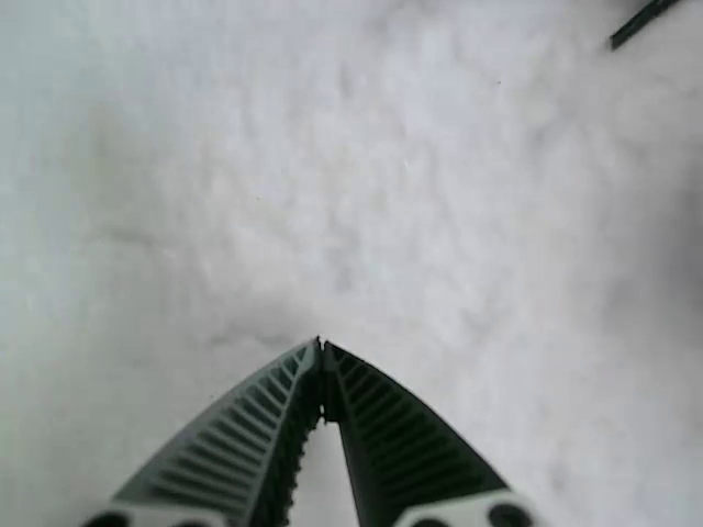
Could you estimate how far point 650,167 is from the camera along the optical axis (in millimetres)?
132

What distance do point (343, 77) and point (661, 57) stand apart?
3.43 inches

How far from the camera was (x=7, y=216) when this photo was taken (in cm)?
18.0

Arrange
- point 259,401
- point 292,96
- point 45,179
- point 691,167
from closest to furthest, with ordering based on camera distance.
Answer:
point 259,401 → point 691,167 → point 292,96 → point 45,179

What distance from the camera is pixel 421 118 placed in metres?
0.15

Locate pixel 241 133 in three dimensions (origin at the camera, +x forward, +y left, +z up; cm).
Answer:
(15.9, 3.5, 4.2)

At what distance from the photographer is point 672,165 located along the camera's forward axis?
131 mm

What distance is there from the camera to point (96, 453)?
170 mm

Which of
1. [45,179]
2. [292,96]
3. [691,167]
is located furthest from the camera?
[45,179]

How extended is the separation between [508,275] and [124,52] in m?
0.14

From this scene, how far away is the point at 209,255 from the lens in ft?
0.53

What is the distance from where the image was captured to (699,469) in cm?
12.9

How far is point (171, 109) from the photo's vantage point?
165mm

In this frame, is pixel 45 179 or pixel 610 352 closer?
pixel 610 352

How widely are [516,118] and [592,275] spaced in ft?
0.16

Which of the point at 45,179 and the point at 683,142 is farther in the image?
the point at 45,179

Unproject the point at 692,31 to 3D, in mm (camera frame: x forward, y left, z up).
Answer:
(129, -90, 61)

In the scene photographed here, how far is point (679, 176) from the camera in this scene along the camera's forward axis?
0.13 m

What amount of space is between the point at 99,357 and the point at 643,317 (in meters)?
0.17

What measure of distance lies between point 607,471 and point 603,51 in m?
0.11

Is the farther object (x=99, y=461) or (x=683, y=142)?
(x=99, y=461)

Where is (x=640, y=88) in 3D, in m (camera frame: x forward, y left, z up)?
(0.132, -0.077, 0.047)
